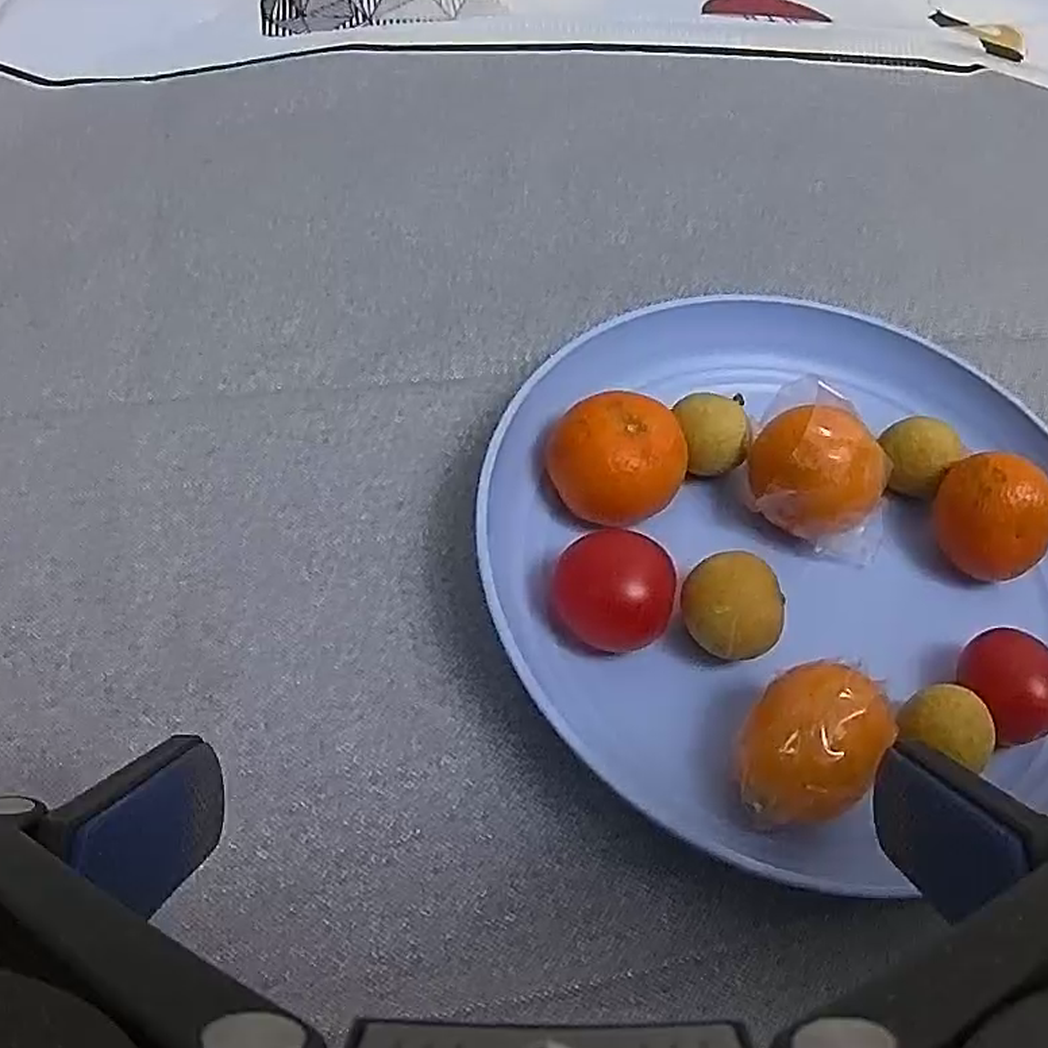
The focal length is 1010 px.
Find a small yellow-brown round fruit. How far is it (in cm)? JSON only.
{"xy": [728, 598], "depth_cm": 25.2}
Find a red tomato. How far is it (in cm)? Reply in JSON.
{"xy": [616, 585], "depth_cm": 25.0}
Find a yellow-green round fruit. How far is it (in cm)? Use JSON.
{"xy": [931, 708], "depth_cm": 23.8}
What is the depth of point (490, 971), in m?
0.206
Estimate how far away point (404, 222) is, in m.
0.361
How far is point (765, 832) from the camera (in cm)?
22.7
